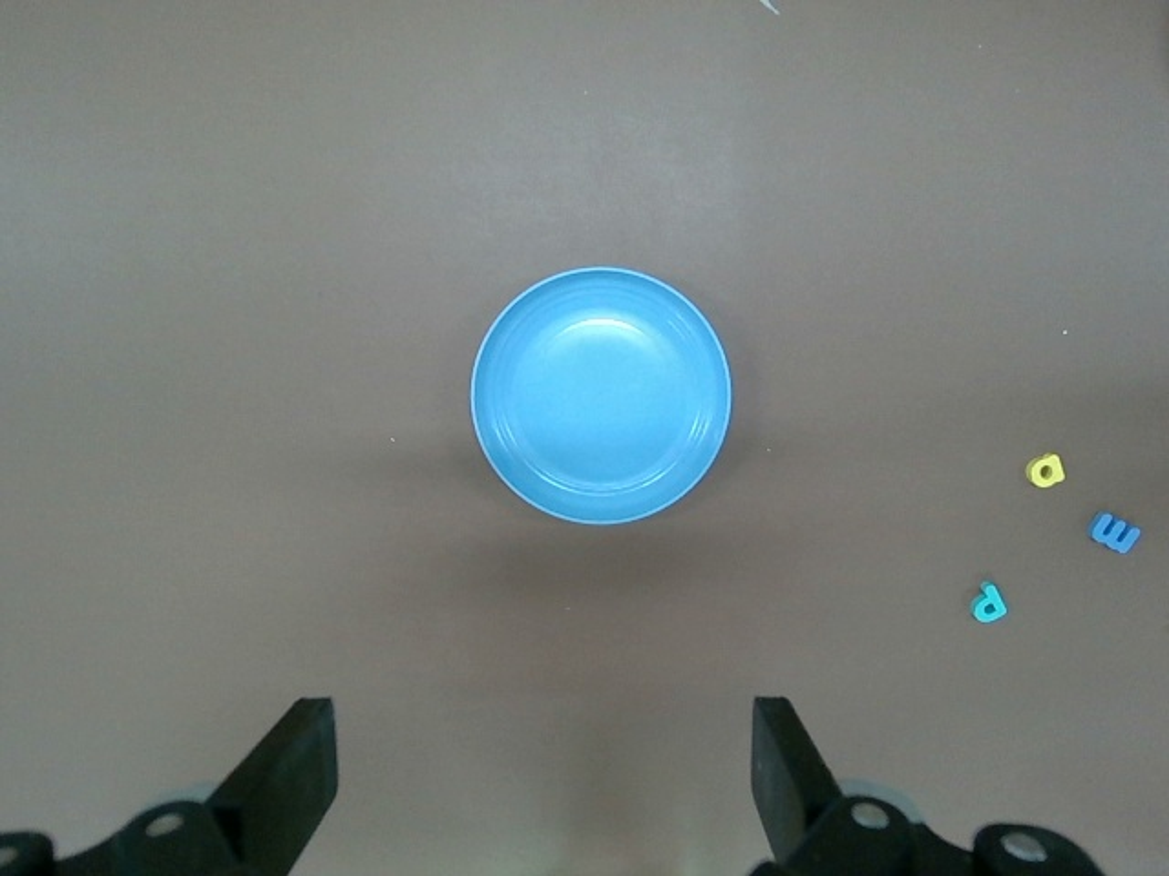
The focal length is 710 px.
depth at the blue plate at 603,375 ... 55.3 cm.
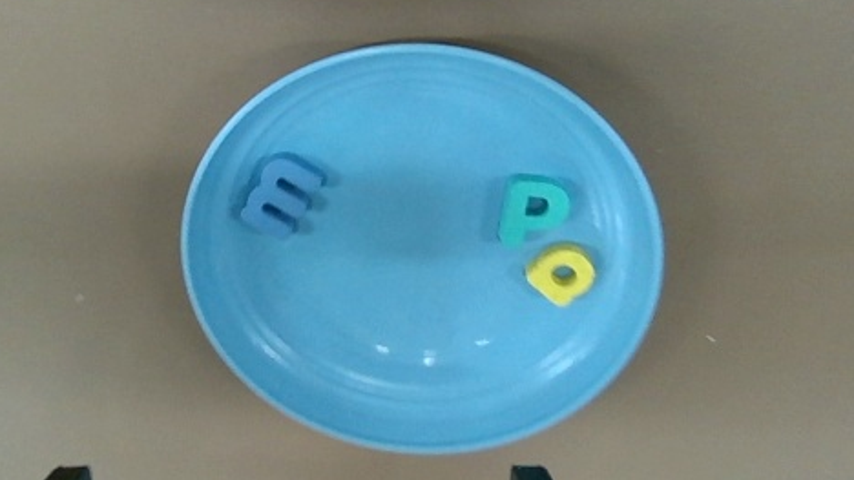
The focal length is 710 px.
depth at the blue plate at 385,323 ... 32.9 cm.
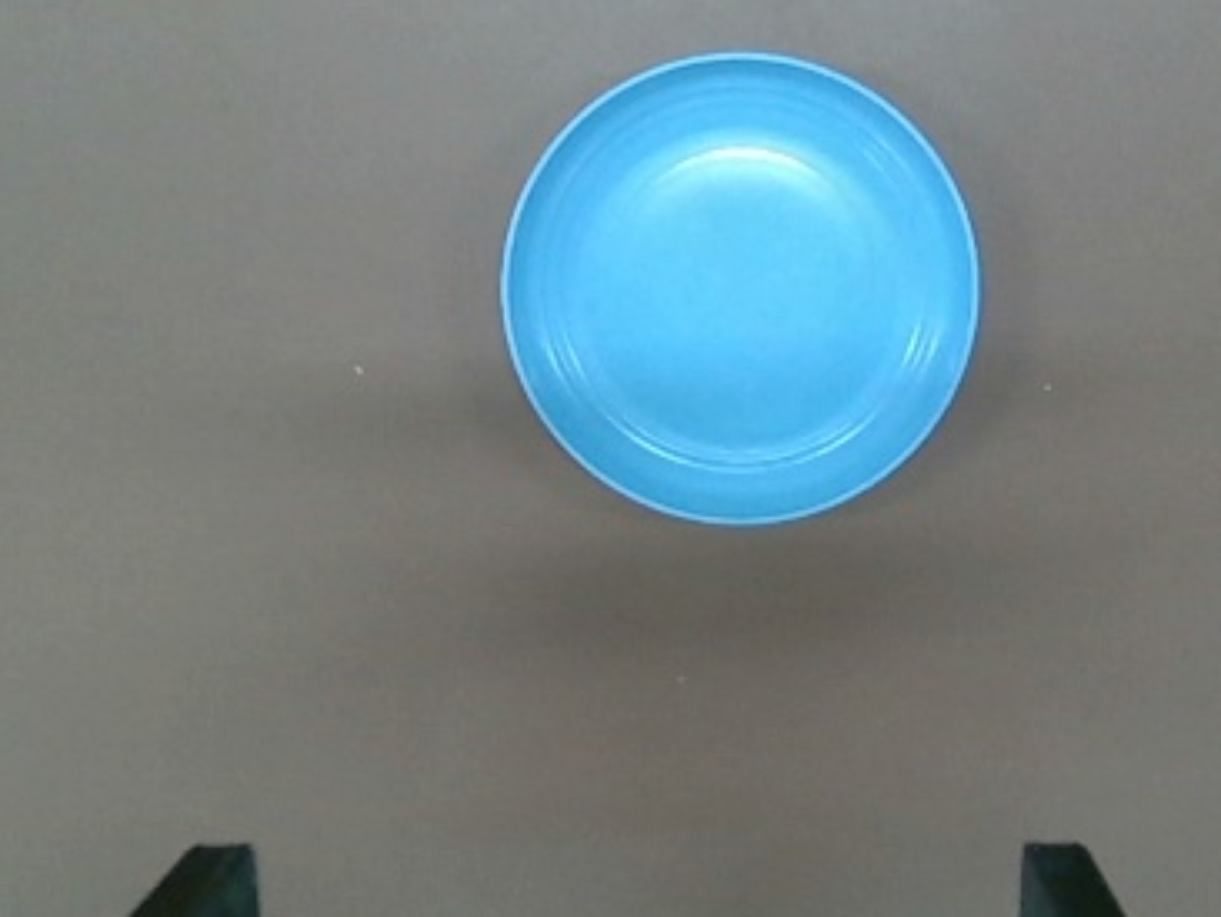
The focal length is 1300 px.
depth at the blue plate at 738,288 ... 55.4 cm.
